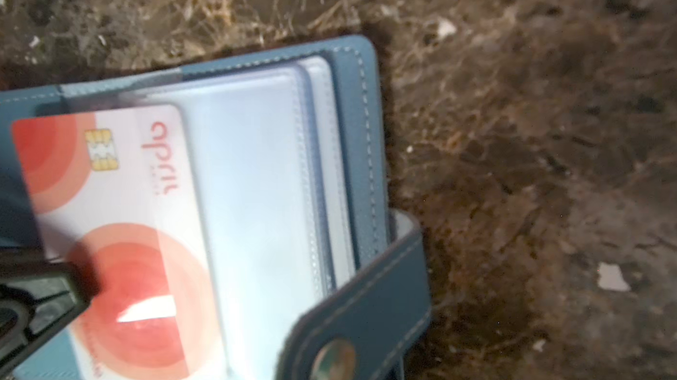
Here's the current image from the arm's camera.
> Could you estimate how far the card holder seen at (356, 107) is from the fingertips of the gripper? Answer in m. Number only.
0.069
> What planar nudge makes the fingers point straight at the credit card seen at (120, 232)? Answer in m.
0.074 to the left, 0.030 up
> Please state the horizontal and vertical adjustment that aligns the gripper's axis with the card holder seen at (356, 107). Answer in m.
0.001 to the left, 0.067 up
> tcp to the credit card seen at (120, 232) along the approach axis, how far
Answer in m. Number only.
0.022
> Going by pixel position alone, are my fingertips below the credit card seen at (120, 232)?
yes
